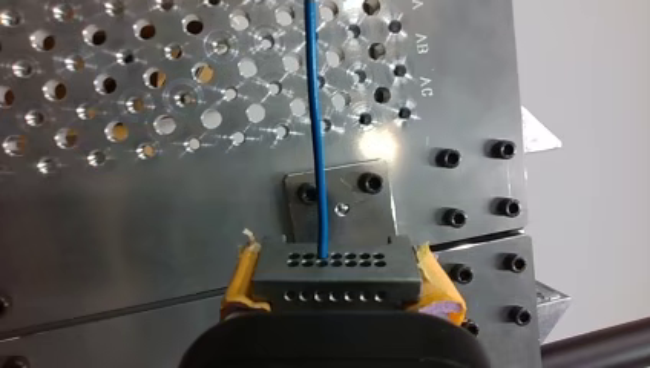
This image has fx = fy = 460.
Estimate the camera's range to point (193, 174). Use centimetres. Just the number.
20.7
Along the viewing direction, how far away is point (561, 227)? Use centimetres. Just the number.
29.6
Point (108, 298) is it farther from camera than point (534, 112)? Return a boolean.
false
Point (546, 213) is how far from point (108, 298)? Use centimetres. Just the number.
25.3
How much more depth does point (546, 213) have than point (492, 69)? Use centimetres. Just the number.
6.4
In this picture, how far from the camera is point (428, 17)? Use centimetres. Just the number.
21.8
